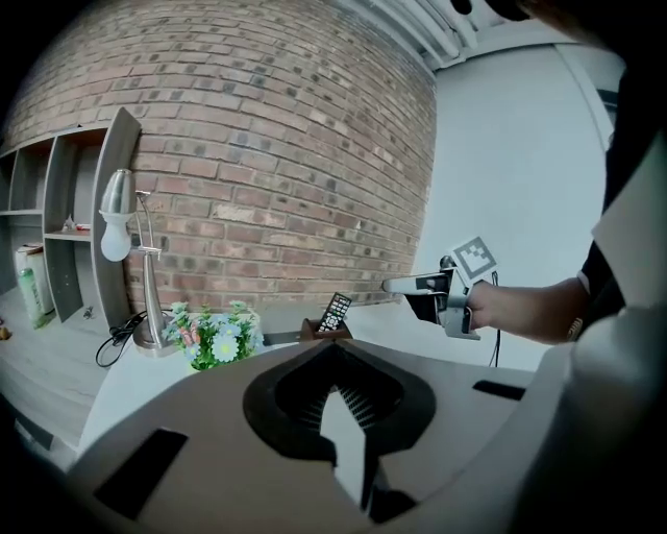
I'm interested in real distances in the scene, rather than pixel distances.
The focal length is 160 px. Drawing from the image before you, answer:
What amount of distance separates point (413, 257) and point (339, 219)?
24.49 inches

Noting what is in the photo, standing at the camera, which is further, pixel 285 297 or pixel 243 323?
pixel 285 297

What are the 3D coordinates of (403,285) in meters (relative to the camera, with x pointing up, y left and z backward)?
(-0.036, -0.123, -0.253)

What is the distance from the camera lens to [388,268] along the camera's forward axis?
33.69 inches

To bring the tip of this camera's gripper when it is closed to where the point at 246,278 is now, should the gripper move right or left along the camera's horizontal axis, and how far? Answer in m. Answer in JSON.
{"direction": "left", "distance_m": 0.299}

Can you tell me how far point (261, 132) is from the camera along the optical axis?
15.41 inches

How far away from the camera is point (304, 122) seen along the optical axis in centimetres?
44.3

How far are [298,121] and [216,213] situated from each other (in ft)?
1.365

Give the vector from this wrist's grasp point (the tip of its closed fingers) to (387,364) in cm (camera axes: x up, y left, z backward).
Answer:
(0.7, -1.8, 4.7)

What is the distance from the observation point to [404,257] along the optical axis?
2.986ft

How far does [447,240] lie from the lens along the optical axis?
79.5 cm

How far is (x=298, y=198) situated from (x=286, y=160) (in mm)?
138

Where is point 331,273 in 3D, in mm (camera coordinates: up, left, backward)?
(-42, -2, -673)

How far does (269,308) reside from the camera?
0.522 meters

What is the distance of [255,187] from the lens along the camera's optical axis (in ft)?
1.444

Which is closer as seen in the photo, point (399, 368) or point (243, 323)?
point (399, 368)

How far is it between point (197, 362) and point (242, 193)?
452mm

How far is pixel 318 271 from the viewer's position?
0.637m

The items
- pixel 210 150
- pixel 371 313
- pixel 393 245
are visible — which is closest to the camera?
pixel 210 150

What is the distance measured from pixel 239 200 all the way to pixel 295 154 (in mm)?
243

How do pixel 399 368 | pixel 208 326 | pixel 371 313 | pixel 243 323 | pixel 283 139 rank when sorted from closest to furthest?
pixel 399 368
pixel 208 326
pixel 243 323
pixel 283 139
pixel 371 313

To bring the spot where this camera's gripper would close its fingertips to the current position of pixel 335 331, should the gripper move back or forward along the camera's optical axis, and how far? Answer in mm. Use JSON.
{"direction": "forward", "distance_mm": 269}

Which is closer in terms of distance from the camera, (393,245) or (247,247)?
(247,247)

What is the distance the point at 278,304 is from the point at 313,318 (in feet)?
0.480

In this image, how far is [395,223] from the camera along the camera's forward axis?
793 mm

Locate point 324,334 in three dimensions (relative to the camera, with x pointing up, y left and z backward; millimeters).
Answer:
(-170, 16, -362)

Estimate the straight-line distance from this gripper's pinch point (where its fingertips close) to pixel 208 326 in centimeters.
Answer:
25.8
